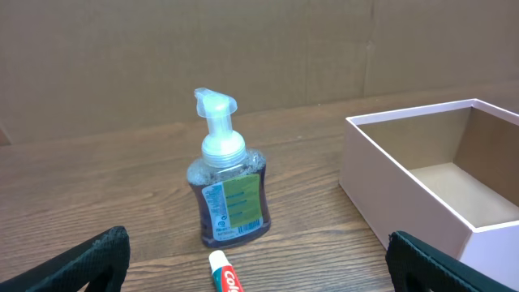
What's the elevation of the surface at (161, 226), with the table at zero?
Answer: around 0 mm
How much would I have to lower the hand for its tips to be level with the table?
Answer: around 169 mm
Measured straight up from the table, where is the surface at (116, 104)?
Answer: around 61 mm
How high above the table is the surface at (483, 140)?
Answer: around 57 mm
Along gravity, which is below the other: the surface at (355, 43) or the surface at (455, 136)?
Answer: the surface at (455, 136)
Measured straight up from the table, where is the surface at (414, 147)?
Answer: around 42 mm
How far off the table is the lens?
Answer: around 247 mm
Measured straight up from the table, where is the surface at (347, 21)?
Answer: around 179 mm
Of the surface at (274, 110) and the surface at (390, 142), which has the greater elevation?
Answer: the surface at (390, 142)
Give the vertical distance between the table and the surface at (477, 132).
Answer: around 64 mm
